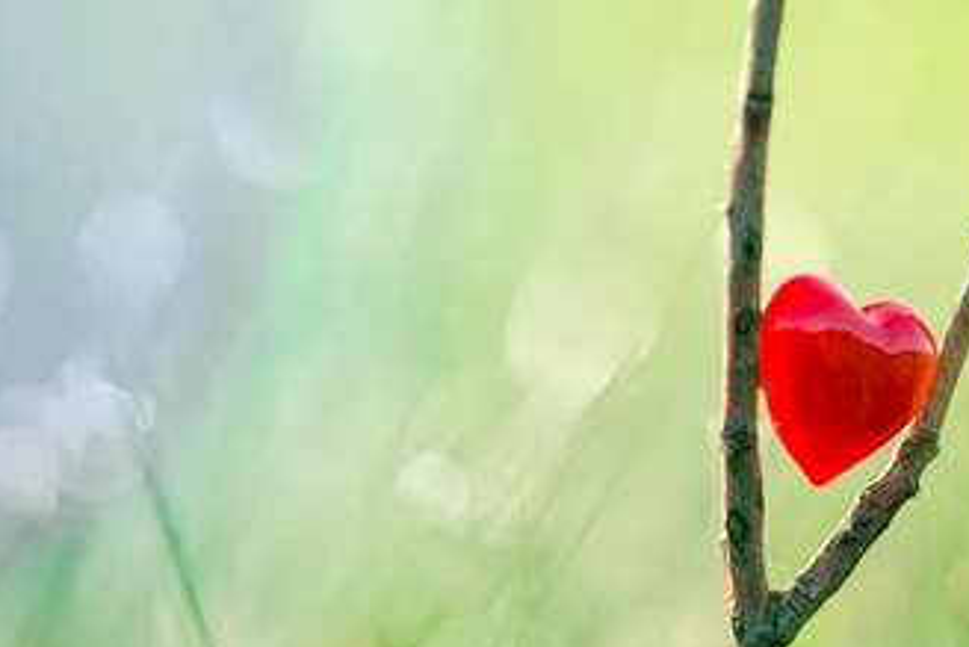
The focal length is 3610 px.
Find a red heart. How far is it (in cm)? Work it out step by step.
Location: (840, 373)
Edge pixels: (834, 282), (843, 471)
Span in pixels = sqrt((843 - 834)^2 + (471 - 282)^2) = 189 px
Physical span ≈ 1.7 cm
Depth = focal length * physical span / span in pixels = 3610 * 1.7 / 189 = 32.5 cm
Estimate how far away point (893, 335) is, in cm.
32.9
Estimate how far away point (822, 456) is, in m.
0.336
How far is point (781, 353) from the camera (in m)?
0.337
